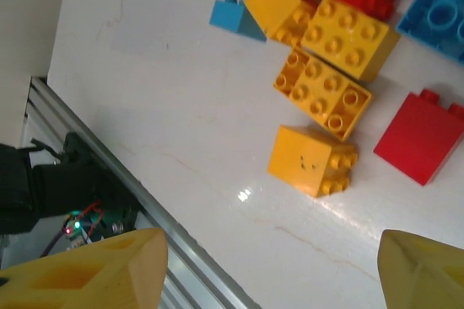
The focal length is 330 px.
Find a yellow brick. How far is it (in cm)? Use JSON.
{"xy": [357, 42], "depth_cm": 18.5}
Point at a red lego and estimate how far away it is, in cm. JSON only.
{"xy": [424, 131], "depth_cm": 16.5}
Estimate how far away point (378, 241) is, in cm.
19.4
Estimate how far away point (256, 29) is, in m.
0.236
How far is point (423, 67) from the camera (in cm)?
18.1
